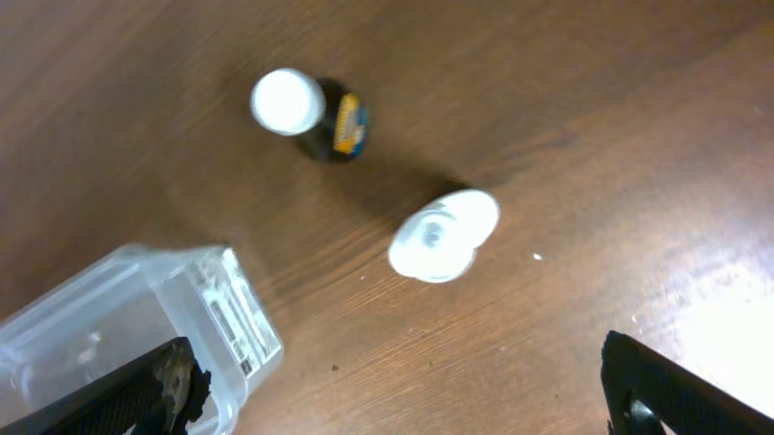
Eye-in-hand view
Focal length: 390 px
- Distance from the jaw tips to the black bottle at (x=304, y=111) along the approach axis? Use cm. Leave out the unit.
= 12.6
- How much does the wrist need to advance for the fingertips to be even with the white bottle at (x=442, y=236)? Use cm. Leave out the unit.
= 7.8
- In the left-right direction, how far is the black bottle at (x=304, y=111) from the fingers? Use cm.
= left: 4.0
- Need the vertical delta between the gripper's pointing axis and the black bottle at (x=304, y=111) in gripper coordinates. Use cm.
= up: 3.8
